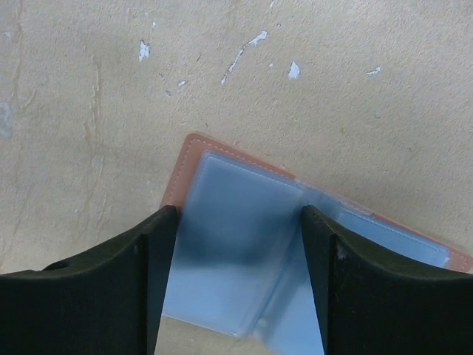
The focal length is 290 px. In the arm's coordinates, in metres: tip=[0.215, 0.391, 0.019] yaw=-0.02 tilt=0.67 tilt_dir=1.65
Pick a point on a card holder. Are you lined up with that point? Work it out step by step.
Card holder: pixel (244, 222)
Spot straight below the gripper: (239, 212)
Offset right in the picture ~ 0.002 m
Offset up in the picture ~ -0.005 m
Picture right, in the arm's axes = (cos(yaw), sin(yaw)) = (cos(-0.02), sin(-0.02)) = (1.000, -0.020)
Picture up, in the arm's axes = (-sin(yaw), cos(yaw)) = (0.020, 1.000)
Move = offset right * picture right + offset up * picture up = 0.002 * (1.000, -0.020) + (-0.005) * (0.020, 1.000) = (0.002, -0.005) m
Target = tip + move = (0.215, 0.391) + (0.002, -0.005) = (0.217, 0.386) m
Length of the move = sqrt(0.002**2 + (-0.005)**2) = 0.005 m
Lined up (within 0.02 m)? 0.005 < 0.02, so yes
